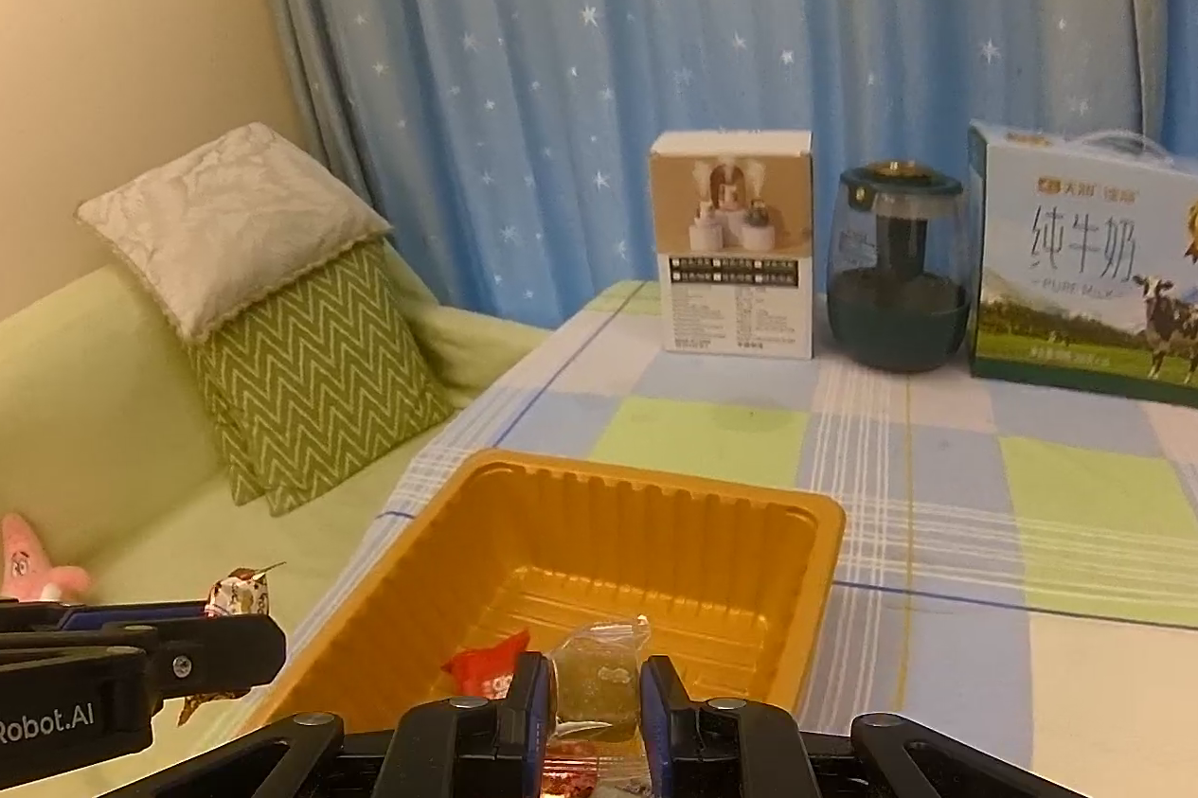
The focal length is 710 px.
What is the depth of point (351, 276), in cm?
114.1
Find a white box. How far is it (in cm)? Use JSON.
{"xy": [729, 191], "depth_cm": 52.4}
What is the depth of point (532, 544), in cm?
41.9
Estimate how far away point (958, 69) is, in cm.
63.5
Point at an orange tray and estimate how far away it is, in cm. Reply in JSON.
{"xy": [525, 541], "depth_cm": 41.9}
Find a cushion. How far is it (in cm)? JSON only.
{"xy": [214, 229], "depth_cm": 97.3}
